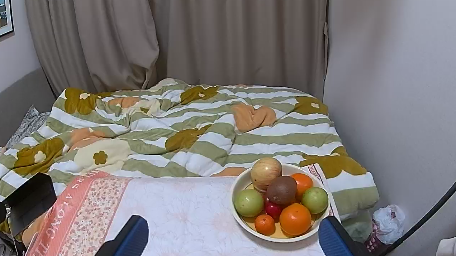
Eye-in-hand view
width check, the brown kiwi at 281,192 vs 4 centimetres: is it wider yes
Quick one: the white bowl at 241,182 or the brown kiwi at 281,192, which is farther out from the camera? the white bowl
How far would I have to move to get from the brown kiwi at 281,192 to the white bowl at 241,182 in a straight line? No need to be exact. Don't use digits. eleven centimetres
